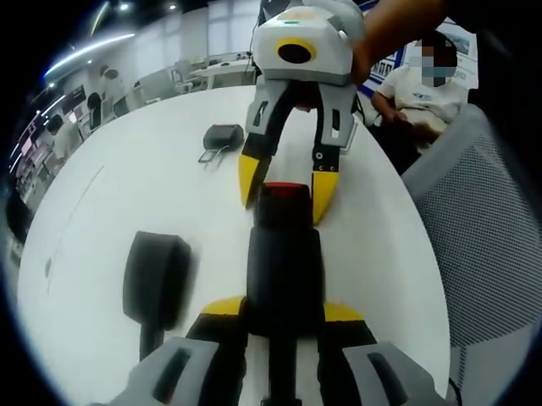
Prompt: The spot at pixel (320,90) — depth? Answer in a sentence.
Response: Looking through the camera, the spot at pixel (320,90) is about 12.8 cm away.

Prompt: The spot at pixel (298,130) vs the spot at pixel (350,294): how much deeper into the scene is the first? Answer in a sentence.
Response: Measured from the camera, the spot at pixel (298,130) sits behind the spot at pixel (350,294) by 15.4 cm.

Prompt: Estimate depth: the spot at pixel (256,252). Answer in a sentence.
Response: The scene depth at the spot at pixel (256,252) is 11.9 cm.

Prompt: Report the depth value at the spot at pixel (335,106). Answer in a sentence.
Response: In this image, the depth of the spot at pixel (335,106) is roughly 12.9 cm.

